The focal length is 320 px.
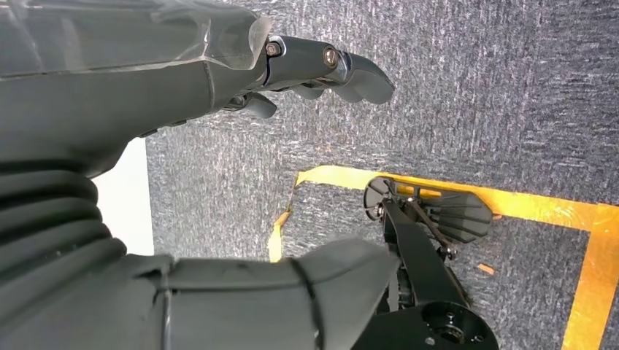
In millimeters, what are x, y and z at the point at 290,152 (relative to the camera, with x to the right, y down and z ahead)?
(-46, -56, 704)

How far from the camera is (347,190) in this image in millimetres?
644

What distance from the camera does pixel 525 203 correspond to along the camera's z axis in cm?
47.8

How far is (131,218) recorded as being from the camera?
1055 mm

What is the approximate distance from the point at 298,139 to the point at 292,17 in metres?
0.25

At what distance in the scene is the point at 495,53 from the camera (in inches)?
18.07

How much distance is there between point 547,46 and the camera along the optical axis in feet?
1.40

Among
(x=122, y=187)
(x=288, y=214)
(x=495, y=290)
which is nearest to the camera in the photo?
(x=495, y=290)

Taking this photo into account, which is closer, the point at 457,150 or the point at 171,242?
the point at 457,150

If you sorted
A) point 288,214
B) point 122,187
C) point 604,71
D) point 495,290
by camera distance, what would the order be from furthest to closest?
point 122,187
point 288,214
point 495,290
point 604,71

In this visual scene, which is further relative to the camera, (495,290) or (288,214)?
(288,214)

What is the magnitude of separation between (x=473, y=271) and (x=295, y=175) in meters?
0.40

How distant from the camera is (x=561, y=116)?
43.3 centimetres

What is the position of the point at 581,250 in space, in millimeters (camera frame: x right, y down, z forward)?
(394, 106, 453)

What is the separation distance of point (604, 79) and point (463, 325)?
1.297 feet

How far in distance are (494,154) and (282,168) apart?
1.390 feet

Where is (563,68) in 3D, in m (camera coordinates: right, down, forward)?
(0.343, -0.149, 0.423)

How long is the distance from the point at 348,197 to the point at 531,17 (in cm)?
41.0

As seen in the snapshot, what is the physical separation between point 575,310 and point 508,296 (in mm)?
87

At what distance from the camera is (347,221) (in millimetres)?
660

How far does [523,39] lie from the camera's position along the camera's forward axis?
0.44 metres

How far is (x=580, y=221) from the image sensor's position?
0.45m

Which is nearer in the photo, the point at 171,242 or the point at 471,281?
the point at 471,281
